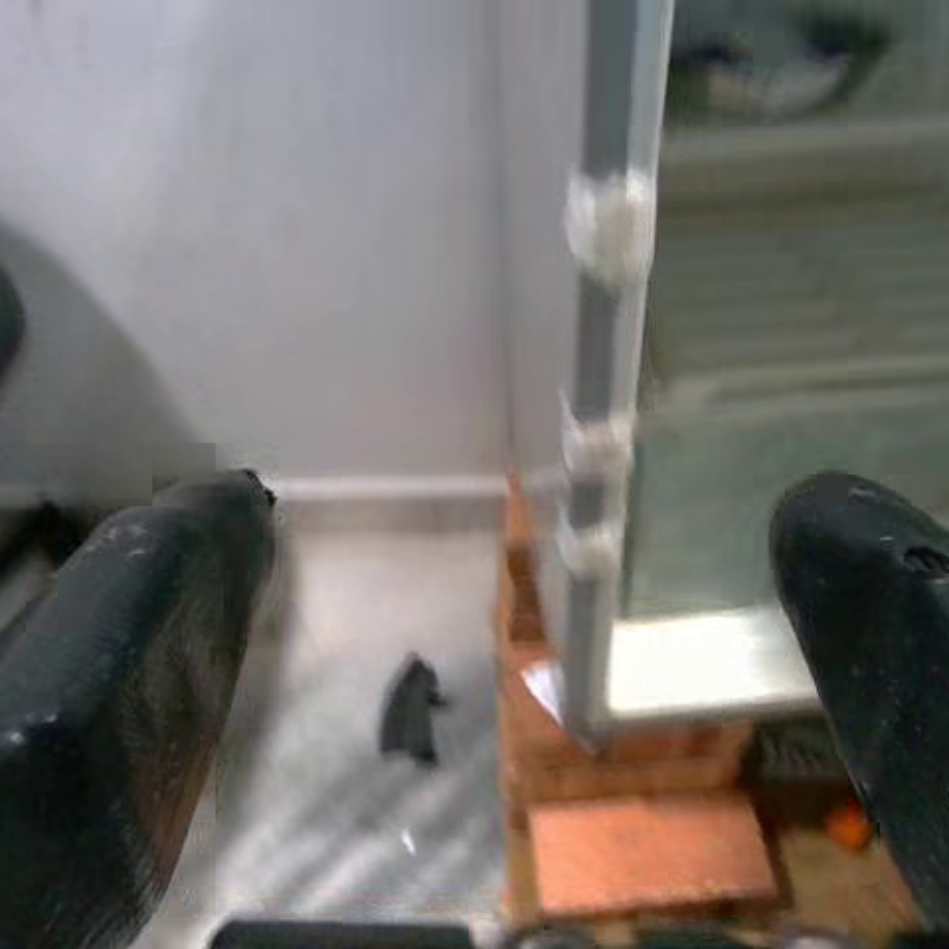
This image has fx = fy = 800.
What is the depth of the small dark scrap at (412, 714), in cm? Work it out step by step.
True span ≈ 11.3 cm
Endpoints: (406, 755), (422, 657)
Apparent span = √((422 − 406)² + (755 − 657)²) = 99 px
Distance = focal length × true span ÷ apparent span = 800 × 11.3 ÷ 99 = 91.3 cm
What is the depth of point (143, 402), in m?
0.96
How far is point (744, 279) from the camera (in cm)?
57.2
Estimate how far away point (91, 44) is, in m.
0.70
